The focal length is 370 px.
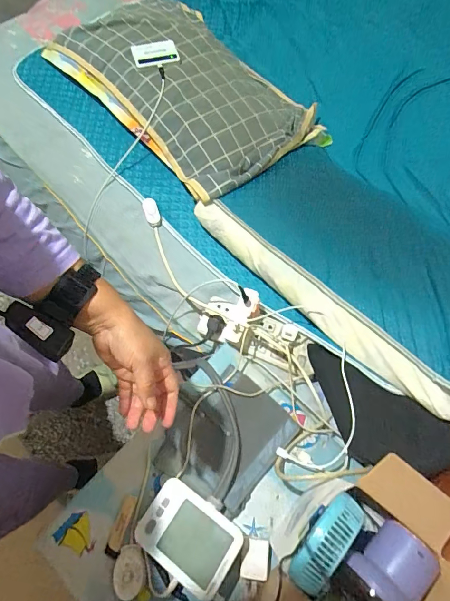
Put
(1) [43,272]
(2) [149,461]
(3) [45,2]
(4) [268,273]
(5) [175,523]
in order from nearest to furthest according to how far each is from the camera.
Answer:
(1) [43,272] < (5) [175,523] < (2) [149,461] < (4) [268,273] < (3) [45,2]

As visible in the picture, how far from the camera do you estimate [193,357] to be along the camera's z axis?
773mm

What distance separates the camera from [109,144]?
838 mm

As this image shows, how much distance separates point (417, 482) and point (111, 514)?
42.5cm

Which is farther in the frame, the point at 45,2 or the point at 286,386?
the point at 45,2

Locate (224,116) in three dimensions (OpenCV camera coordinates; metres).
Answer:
(-0.001, -0.396, 0.784)

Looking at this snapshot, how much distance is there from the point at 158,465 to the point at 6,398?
0.245 metres

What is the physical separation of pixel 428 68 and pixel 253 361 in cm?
96.9

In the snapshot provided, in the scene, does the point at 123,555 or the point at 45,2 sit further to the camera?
the point at 45,2

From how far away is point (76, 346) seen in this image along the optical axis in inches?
47.74

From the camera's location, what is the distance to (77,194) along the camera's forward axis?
846mm

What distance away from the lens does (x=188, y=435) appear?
1.951 ft

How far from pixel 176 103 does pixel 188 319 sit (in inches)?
18.26

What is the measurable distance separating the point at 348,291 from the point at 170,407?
1.733ft

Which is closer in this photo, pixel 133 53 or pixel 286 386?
pixel 286 386

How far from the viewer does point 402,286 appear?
0.786 metres

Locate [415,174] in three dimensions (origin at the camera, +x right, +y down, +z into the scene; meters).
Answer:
(0.472, -0.314, 0.918)

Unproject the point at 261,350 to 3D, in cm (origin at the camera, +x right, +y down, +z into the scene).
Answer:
(6.6, 9.0, 67.4)

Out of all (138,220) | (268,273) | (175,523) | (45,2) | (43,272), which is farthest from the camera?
(45,2)

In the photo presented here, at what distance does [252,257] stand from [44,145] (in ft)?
2.016

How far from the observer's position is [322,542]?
0.373 meters

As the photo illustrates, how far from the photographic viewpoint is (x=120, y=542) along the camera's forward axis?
539 millimetres

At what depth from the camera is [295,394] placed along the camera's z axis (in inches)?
24.96
